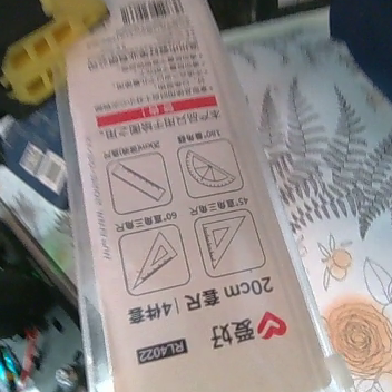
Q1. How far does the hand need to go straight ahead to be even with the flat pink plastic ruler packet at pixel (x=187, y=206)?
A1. Around 0.08 m to go.

